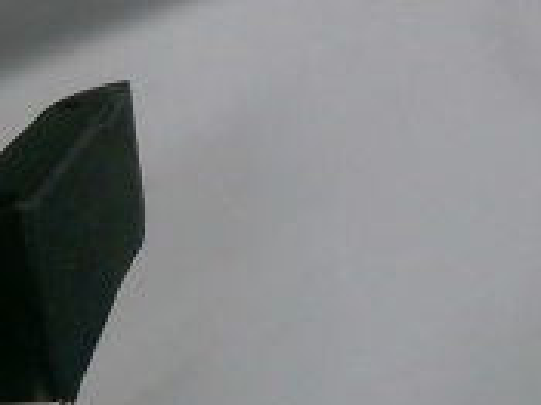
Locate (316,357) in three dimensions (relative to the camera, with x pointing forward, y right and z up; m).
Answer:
(0.195, 0.014, -0.044)

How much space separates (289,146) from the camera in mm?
223

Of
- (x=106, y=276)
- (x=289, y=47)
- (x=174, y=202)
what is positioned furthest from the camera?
(x=289, y=47)

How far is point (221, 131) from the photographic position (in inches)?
8.61

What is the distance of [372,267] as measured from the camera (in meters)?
0.211

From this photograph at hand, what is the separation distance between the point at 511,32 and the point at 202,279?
0.563 feet

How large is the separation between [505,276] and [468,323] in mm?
23

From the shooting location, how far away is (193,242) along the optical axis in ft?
0.658

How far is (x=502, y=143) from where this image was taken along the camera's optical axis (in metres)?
0.247

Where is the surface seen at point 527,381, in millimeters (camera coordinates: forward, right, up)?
(208, 80, -55)

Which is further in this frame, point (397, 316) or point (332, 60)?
point (332, 60)

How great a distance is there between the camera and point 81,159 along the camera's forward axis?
8.8 centimetres

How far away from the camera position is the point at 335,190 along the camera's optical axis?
0.220 meters

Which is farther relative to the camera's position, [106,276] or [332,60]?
[332,60]

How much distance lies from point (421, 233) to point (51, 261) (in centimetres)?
16.1

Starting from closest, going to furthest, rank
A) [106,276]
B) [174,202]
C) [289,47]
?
1. [106,276]
2. [174,202]
3. [289,47]

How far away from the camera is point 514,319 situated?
21.6 cm

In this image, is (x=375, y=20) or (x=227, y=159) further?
(x=375, y=20)

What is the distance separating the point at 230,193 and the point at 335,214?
34 mm

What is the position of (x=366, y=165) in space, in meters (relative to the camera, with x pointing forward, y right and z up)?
(0.228, 0.033, 0.013)

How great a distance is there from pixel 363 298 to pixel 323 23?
0.107 m

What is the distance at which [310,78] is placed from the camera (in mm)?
237

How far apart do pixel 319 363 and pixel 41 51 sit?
0.425 feet
